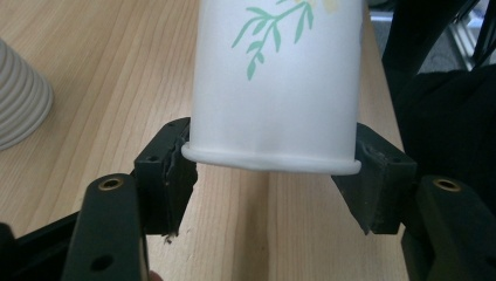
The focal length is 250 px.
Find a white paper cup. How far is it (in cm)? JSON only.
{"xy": [276, 90], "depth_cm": 7.0}
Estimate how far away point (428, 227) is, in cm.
6.2
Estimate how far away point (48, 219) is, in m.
0.150
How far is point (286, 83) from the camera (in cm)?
7.0
